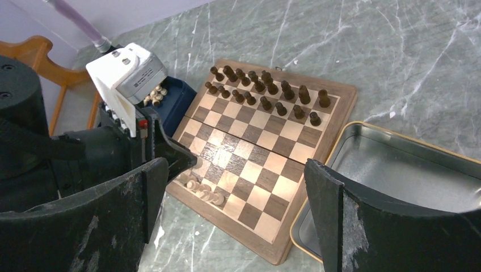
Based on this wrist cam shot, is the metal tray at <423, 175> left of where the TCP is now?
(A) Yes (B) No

B

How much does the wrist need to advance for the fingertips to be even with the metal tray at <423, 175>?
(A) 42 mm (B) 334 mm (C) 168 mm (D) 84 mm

D

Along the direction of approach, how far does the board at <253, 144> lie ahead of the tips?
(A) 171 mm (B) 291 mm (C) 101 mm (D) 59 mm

A

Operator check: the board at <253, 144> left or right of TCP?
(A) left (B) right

B

